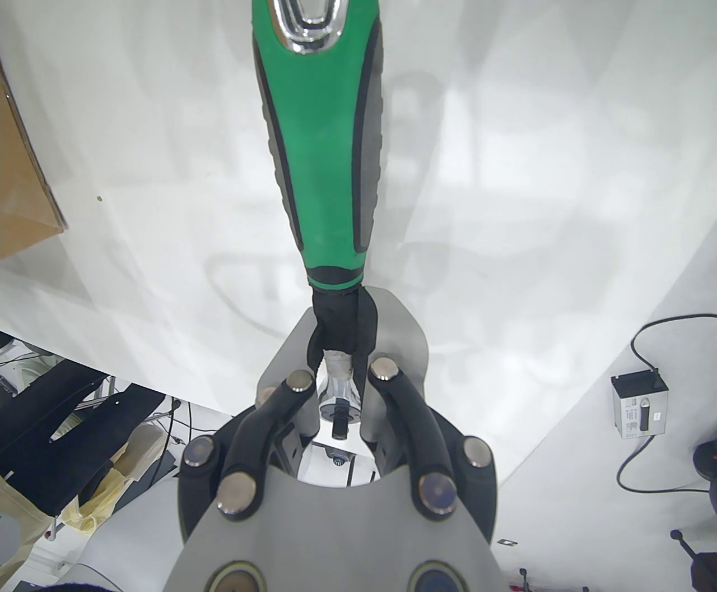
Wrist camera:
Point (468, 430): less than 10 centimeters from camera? No
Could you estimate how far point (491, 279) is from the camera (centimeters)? About 11.8 centimeters from the camera.
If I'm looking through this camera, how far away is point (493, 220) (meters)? That's 0.104 meters.
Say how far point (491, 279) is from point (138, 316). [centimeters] 26.9 centimeters or so.
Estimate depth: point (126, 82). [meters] It's roughly 0.115 meters from the lens.
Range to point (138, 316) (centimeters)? Estimated at 23.2 centimeters.
